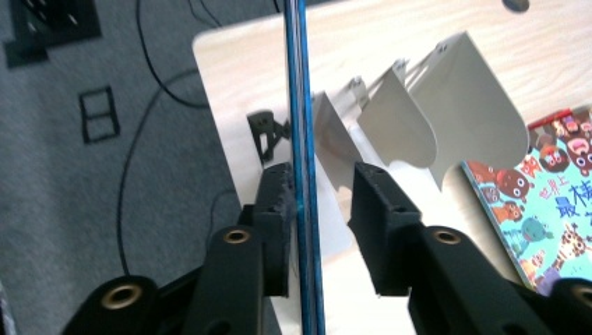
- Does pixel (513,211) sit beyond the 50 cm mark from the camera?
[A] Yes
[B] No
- [B]
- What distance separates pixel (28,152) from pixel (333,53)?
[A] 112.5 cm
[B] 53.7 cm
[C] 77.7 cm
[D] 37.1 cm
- [A]
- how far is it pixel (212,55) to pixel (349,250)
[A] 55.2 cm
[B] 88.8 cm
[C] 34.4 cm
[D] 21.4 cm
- [C]
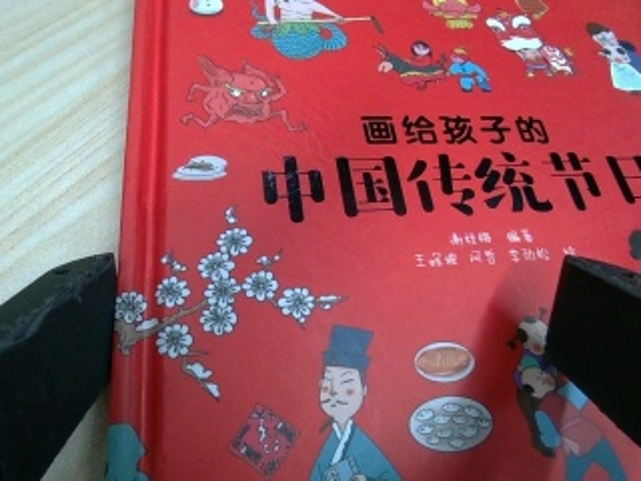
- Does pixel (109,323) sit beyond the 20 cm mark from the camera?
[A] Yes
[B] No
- [B]
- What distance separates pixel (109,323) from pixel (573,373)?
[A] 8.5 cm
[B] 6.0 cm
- [A]
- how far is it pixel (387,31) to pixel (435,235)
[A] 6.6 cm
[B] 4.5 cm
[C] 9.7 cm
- [A]
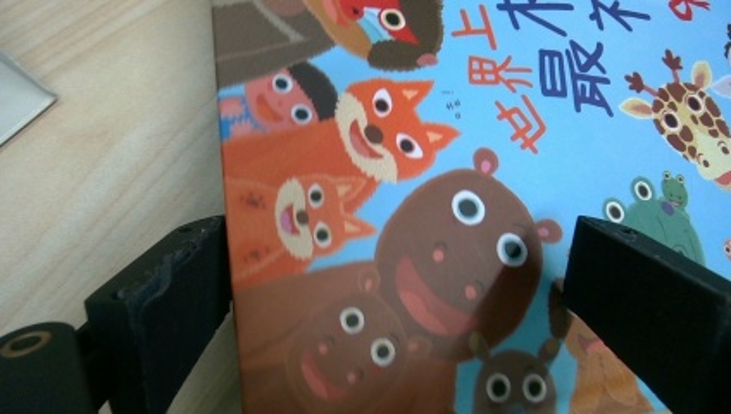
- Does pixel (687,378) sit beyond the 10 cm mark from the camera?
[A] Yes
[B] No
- [B]
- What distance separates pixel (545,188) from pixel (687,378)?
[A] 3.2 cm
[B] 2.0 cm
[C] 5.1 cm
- [C]
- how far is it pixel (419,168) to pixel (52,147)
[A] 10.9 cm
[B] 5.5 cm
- [A]
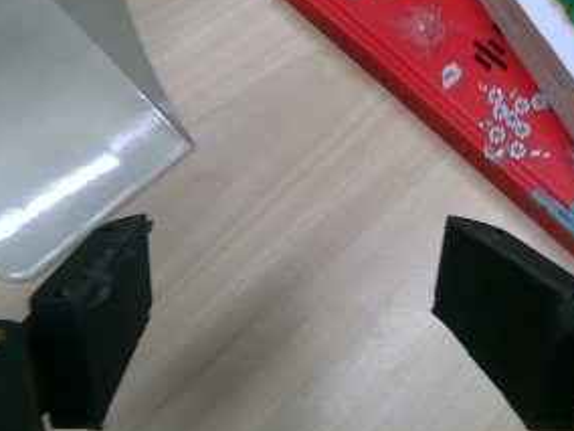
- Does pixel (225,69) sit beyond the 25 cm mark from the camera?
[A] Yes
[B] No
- [B]
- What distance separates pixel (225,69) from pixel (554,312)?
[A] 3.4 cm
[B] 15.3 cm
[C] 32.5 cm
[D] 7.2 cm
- [B]
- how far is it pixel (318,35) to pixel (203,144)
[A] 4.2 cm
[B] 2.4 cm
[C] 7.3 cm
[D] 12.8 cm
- [C]
